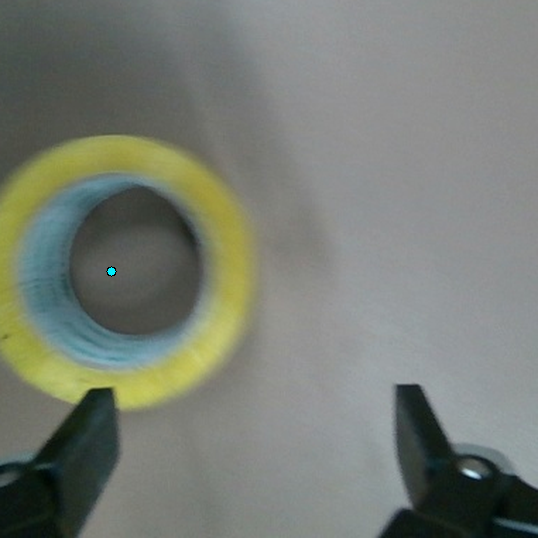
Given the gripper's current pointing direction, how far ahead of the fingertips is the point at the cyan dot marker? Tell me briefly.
Looks like 3.9 inches.
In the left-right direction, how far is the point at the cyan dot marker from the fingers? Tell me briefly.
About 2.9 inches to the left.
